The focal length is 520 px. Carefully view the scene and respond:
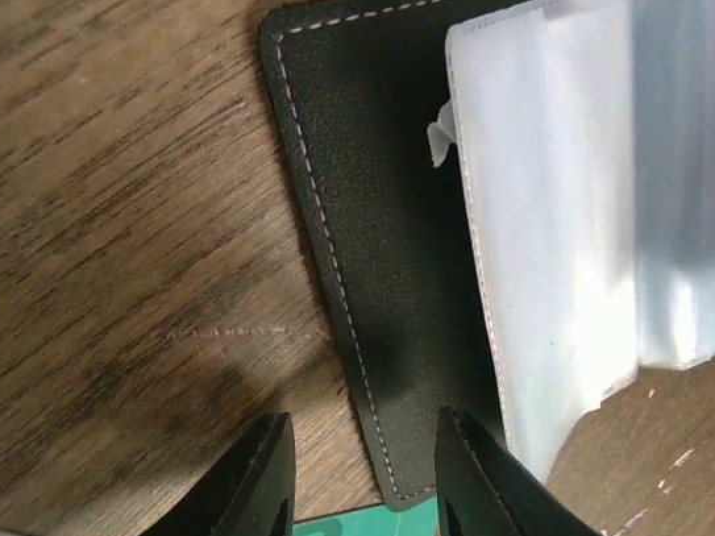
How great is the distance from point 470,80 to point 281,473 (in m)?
0.069

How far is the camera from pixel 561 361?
10.4 centimetres

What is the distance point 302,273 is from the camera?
9.3 cm

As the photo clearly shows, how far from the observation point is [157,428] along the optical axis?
89mm

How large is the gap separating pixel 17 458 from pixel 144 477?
20 millimetres

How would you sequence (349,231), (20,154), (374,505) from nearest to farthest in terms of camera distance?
(20,154) → (349,231) → (374,505)

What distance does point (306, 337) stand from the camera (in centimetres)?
9.7

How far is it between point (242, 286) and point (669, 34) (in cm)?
9.5

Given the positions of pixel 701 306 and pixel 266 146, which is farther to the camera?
pixel 701 306

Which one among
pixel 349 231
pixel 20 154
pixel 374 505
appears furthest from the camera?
pixel 374 505

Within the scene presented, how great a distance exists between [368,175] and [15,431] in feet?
0.225

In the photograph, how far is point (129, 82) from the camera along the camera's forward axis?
7.2 centimetres

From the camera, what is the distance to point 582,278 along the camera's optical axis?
0.340 feet

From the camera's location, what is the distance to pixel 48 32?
66mm

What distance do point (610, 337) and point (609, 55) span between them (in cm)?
6.2

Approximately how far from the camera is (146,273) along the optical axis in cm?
8.1

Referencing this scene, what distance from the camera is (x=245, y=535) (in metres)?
0.065

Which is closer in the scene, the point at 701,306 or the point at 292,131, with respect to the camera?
the point at 292,131

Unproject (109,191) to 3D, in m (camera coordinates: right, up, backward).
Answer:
(-0.036, 0.011, -0.075)

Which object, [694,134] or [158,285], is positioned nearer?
[158,285]

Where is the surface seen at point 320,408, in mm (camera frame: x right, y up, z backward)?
(-7, -28, -104)

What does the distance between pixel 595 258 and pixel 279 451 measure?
0.073m

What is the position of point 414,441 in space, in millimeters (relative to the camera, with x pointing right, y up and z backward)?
(13, -39, -116)
